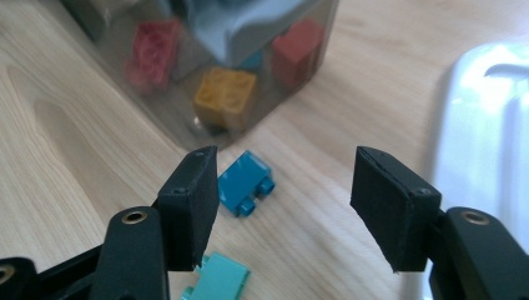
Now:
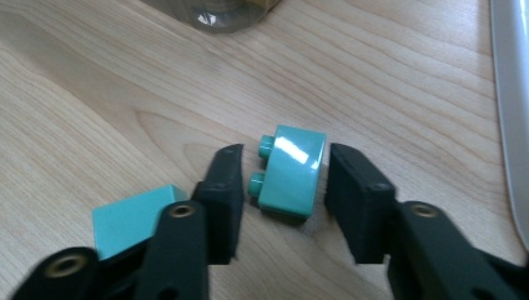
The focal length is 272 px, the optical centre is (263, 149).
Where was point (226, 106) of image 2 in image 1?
hidden
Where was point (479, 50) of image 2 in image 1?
hidden
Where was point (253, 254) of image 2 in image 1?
out of view
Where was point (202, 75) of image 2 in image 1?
hidden
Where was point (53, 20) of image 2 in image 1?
[82, 116]
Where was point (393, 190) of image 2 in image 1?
on the gripper
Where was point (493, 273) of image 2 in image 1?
on the gripper
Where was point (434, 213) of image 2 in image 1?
on the gripper
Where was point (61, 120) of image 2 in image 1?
[65, 203]
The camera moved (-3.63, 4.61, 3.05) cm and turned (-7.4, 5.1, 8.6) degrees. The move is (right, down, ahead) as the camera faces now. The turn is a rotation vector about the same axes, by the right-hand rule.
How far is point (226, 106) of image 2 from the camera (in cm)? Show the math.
Same point in image 1: hidden, so can't triangulate
Depth by eye ≈ 12.7 cm
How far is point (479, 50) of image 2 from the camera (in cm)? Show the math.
Same point in image 1: hidden, so can't triangulate
Depth by eye ≈ 12.8 cm
